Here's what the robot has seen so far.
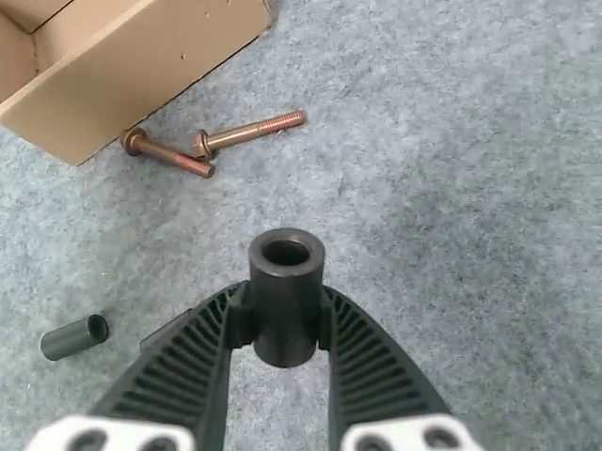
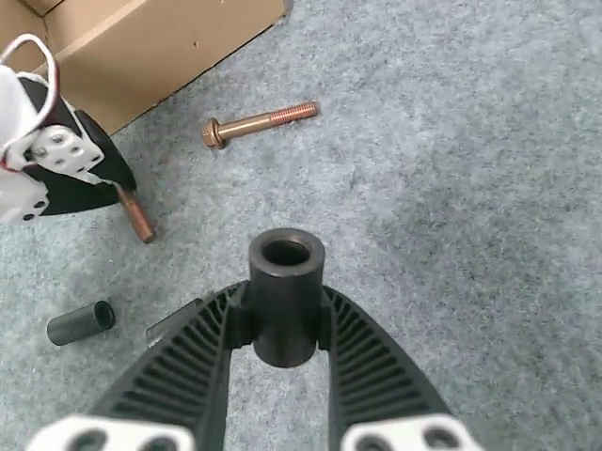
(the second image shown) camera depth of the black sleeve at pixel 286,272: 106 millimetres
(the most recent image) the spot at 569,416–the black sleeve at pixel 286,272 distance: 158 millimetres
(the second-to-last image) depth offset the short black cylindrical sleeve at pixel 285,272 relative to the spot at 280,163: -165 millimetres
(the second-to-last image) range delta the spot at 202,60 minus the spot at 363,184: 56 millimetres
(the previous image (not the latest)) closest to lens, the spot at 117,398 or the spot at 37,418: the spot at 117,398
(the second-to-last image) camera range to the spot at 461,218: 227 millimetres
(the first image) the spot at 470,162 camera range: 236 millimetres
